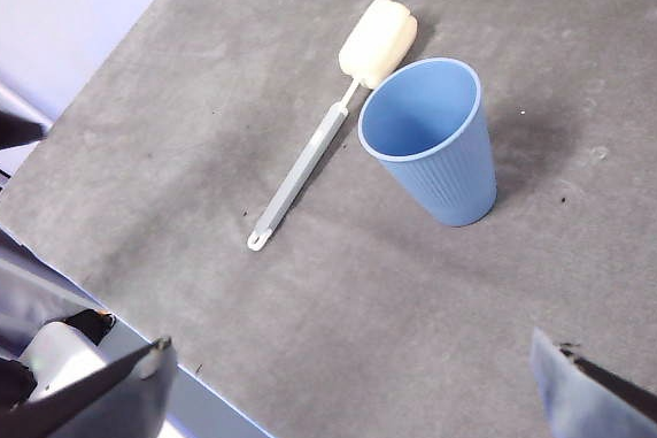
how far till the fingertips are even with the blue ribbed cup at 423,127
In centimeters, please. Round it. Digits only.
28

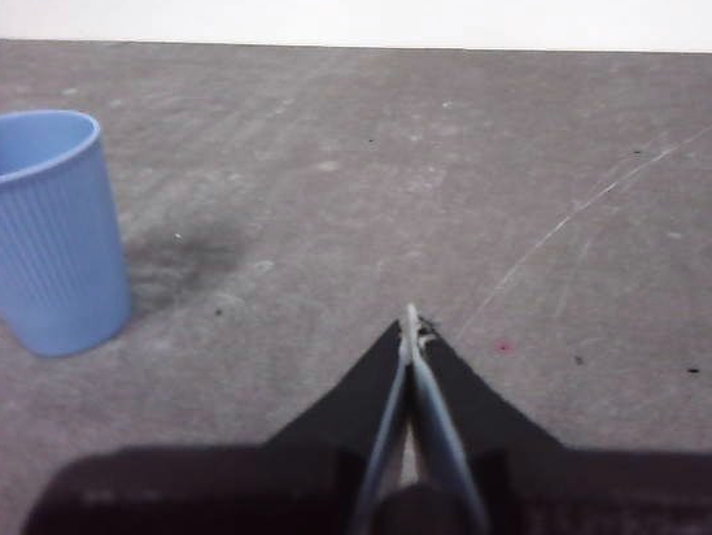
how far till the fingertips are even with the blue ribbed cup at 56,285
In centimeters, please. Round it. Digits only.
13

